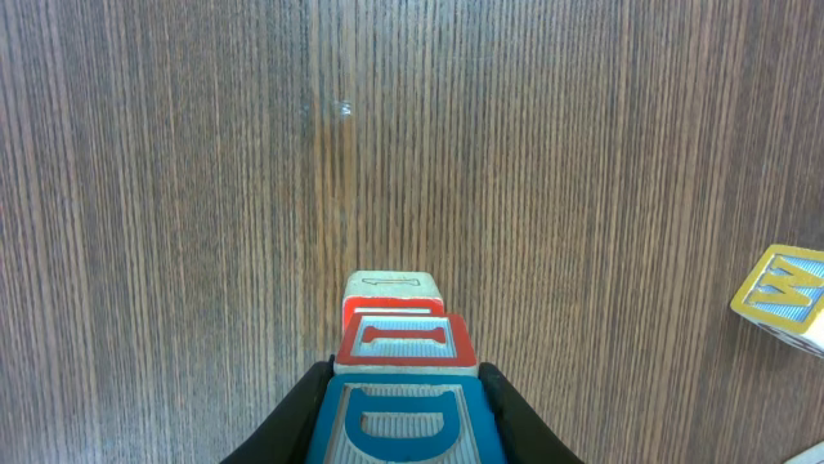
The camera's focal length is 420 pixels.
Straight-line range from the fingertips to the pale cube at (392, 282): 0.047m.
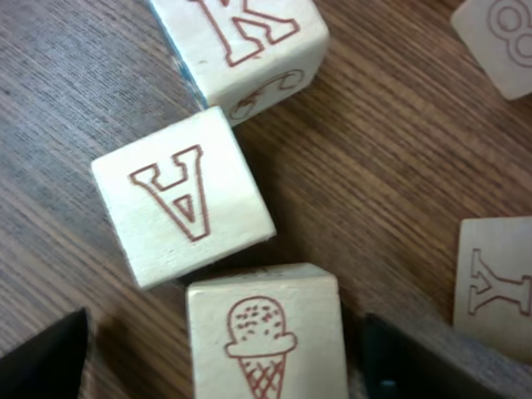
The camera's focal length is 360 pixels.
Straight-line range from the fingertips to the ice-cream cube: 0.026m.
